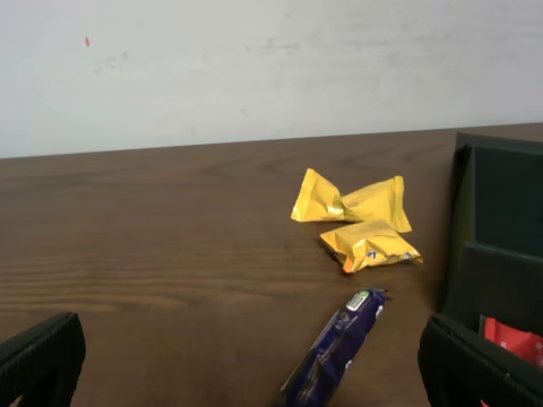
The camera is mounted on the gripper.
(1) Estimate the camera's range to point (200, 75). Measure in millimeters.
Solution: Approx. 551 millimeters
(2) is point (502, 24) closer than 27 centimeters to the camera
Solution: No
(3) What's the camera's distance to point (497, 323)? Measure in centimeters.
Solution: Approx. 26.8 centimeters
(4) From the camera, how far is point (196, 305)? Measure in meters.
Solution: Approx. 0.309 meters
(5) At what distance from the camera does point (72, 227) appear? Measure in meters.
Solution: Approx. 0.405 meters
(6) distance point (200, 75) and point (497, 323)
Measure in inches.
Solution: Approx. 18.9 inches
